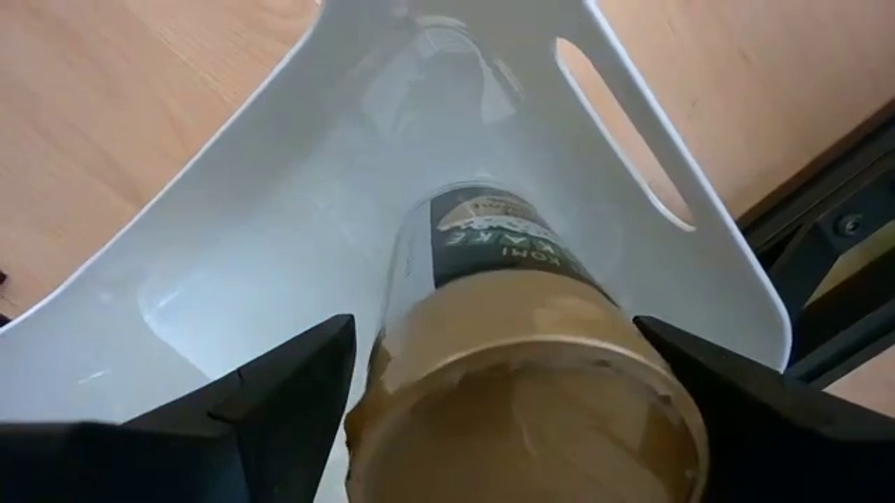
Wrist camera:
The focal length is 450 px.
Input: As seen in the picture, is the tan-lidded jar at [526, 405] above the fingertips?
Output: No.
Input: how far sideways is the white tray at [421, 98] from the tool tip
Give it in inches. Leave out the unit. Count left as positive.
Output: +0.8
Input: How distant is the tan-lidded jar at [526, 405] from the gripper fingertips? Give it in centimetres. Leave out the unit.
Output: 3.7
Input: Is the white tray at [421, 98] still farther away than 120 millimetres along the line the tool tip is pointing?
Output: No.
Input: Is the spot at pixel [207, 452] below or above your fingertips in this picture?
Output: Below.
